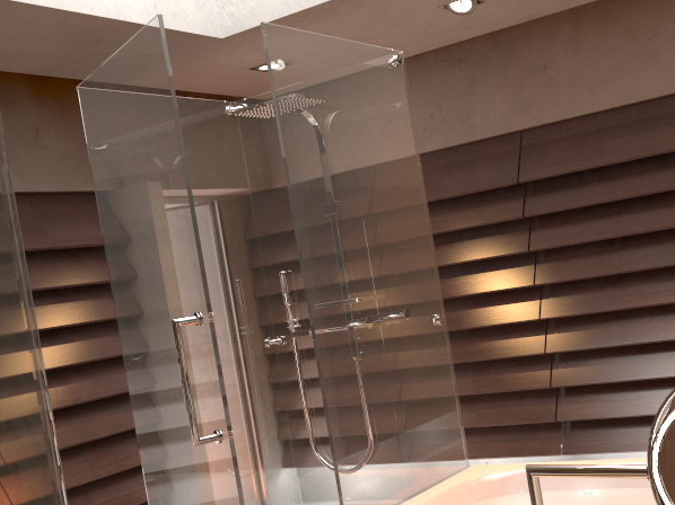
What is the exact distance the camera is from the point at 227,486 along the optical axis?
10.1ft

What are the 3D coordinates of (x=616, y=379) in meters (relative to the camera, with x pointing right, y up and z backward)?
(1.47, -0.67, -5.19)

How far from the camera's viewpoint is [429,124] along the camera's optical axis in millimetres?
5820

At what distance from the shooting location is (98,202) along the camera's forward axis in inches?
149

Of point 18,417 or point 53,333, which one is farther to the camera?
point 53,333

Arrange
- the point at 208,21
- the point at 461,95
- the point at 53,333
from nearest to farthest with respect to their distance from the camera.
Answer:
the point at 208,21 → the point at 53,333 → the point at 461,95

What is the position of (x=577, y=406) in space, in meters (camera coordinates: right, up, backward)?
(1.31, -0.84, -5.36)

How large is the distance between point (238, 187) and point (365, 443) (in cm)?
152

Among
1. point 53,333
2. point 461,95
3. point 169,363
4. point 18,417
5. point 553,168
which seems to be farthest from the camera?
point 461,95

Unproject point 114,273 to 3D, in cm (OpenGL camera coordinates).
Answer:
(-82, -8, -374)

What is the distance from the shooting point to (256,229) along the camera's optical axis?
4.54m

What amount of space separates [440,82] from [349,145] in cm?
227

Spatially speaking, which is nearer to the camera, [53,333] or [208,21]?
[208,21]

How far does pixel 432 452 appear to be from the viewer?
3.79m

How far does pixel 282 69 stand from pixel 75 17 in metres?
1.07

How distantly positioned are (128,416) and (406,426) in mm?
1979

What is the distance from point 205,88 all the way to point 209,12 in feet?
3.44

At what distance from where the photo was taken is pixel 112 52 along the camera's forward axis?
4570 millimetres

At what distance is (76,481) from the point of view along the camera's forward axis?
15.6ft

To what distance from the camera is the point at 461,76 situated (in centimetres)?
569

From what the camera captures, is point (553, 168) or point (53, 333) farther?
point (553, 168)

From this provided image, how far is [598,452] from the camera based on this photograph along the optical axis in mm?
5270

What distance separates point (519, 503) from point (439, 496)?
0.29 metres
